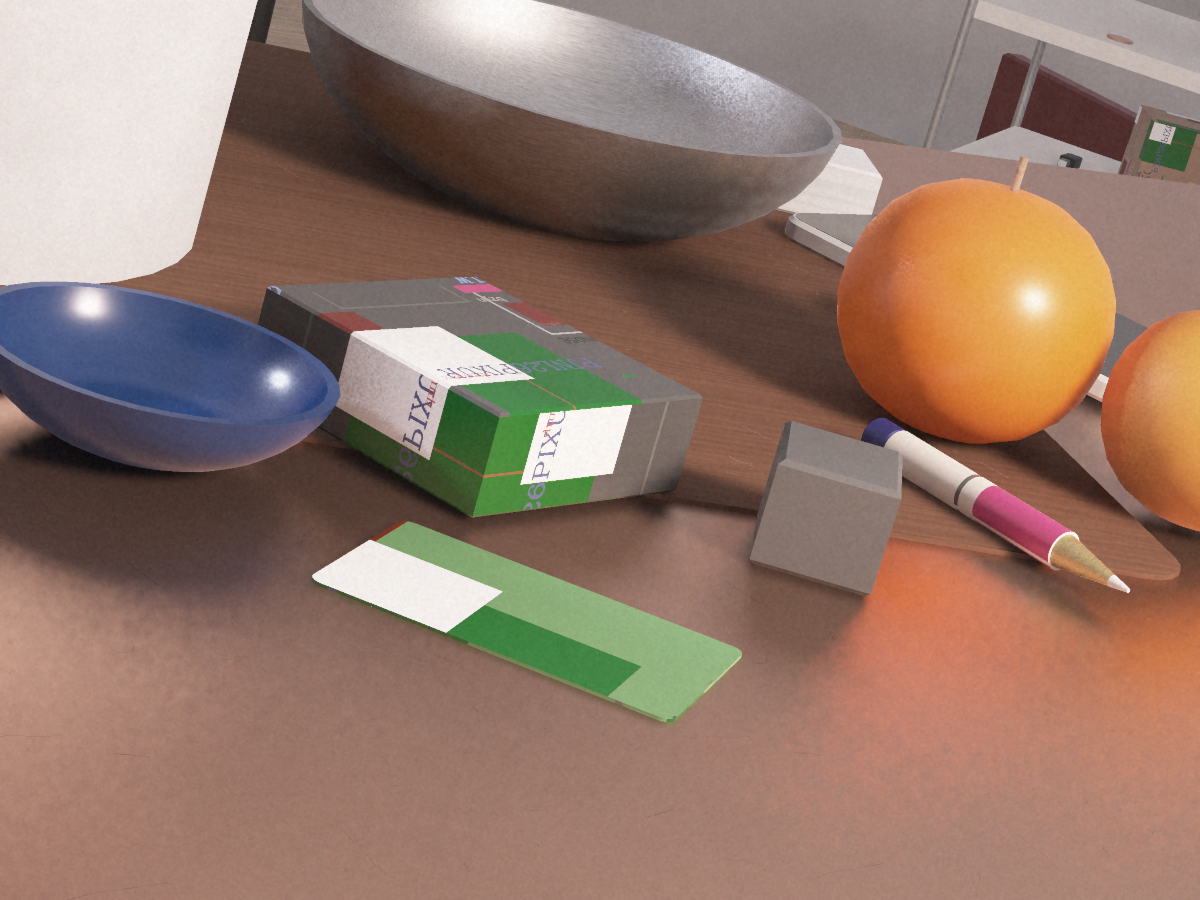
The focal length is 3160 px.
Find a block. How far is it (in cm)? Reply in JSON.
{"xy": [828, 508], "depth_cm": 76.1}
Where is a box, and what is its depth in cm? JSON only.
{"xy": [486, 394], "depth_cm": 74.4}
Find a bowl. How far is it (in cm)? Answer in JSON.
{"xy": [156, 373], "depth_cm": 75.8}
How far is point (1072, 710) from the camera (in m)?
0.733
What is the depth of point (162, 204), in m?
0.844
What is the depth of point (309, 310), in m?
0.771
